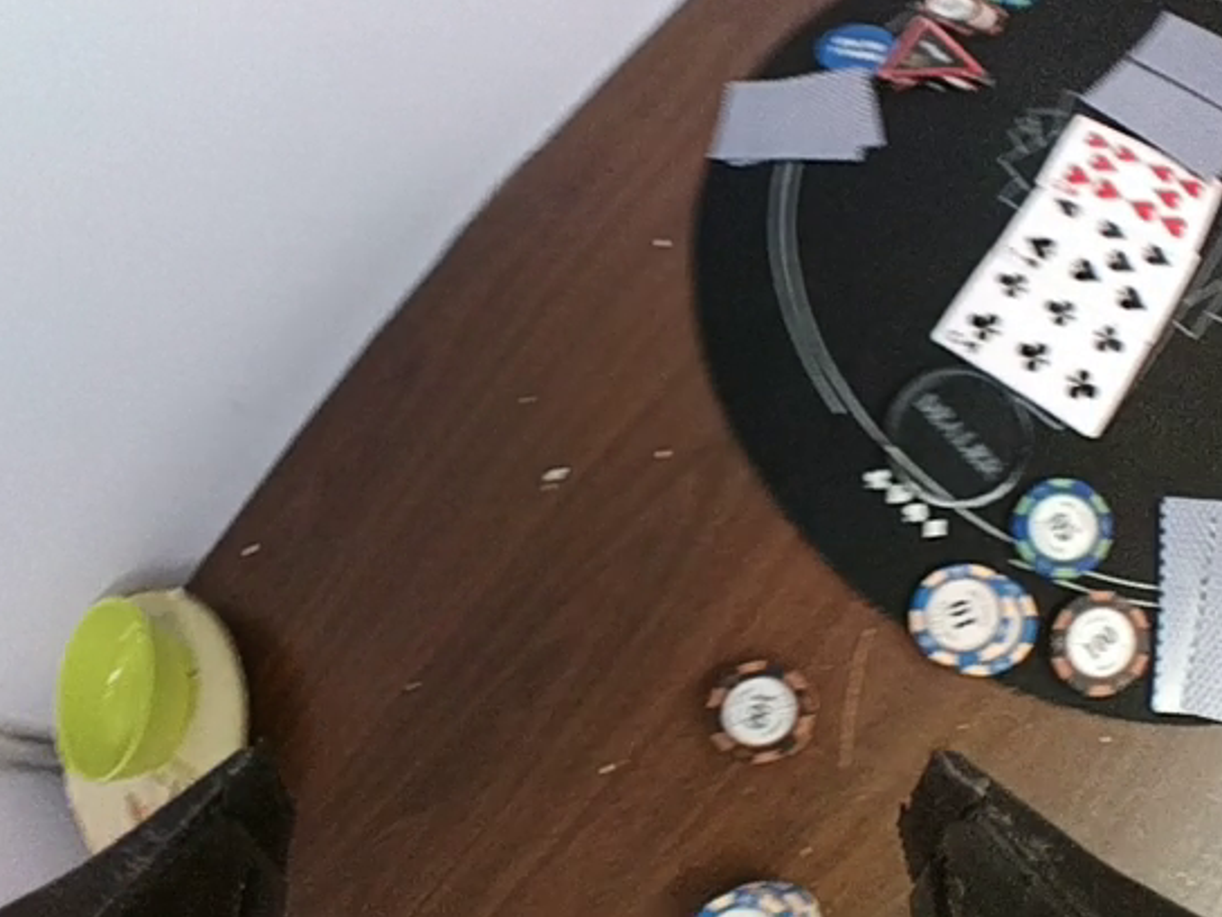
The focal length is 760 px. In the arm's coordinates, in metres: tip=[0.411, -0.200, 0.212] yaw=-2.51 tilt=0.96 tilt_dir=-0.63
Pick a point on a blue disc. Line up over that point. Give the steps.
Blue disc: at (854, 43)
Going straight down, the gripper lands at: (810, 773)
Gap right in the image ≈ 0.083 m
Gap up in the image ≈ 0.386 m
Image right, in the arm's axes = (cos(yaw), sin(yaw)) = (cos(-2.51), sin(-2.51)) = (-0.807, -0.590)
Image up, in the arm's axes = (-sin(yaw), cos(yaw)) = (0.590, -0.807)
Move = gap right × image right + gap up × image up = 0.083 × (-0.807, -0.590) + 0.386 × (0.590, -0.807) = (0.161, -0.360) m
Goal = tip + move = (0.411, -0.200) + (0.161, -0.360) = (0.572, -0.560) m
Length of the move = √(0.161² + (-0.360)²) = 0.394 m
Lined up already (within 0.02 m)? 0.394 ≥ 0.02, so no
